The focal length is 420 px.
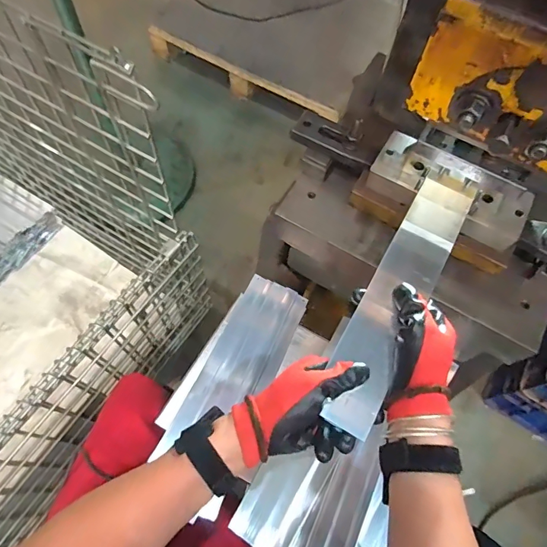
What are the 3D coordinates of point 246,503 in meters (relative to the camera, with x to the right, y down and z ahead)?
(-0.035, 0.295, 0.538)

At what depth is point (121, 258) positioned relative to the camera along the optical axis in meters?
1.116

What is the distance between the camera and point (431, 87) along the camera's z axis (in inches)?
13.67

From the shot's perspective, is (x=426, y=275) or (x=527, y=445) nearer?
(x=426, y=275)

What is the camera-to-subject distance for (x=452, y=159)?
17.08 inches

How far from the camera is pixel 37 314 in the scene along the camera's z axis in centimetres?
102.8

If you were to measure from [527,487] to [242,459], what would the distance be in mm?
1033

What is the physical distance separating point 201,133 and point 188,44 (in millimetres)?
330

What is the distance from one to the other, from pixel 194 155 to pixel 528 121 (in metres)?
1.283

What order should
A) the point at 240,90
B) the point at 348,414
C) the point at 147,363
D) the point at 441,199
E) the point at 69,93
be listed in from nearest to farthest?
the point at 348,414, the point at 441,199, the point at 69,93, the point at 147,363, the point at 240,90

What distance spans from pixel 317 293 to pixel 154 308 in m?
0.435

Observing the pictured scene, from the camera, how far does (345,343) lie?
1.392ft

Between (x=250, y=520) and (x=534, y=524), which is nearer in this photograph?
(x=250, y=520)

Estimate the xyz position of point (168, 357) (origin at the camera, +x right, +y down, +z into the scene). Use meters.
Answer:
(-0.250, 0.199, 0.996)

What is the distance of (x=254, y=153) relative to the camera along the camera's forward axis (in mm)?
1498

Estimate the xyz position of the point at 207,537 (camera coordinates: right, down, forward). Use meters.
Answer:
(-0.083, 0.329, 0.524)

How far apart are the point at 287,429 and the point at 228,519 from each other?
25.0 centimetres

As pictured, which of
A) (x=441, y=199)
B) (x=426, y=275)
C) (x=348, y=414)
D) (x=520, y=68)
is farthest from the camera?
(x=441, y=199)

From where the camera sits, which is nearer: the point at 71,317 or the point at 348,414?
the point at 348,414

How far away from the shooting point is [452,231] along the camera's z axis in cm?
48.6

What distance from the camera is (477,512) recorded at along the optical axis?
1.051m

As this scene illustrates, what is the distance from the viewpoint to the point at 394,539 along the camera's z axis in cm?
34.5

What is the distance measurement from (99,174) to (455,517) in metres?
0.703
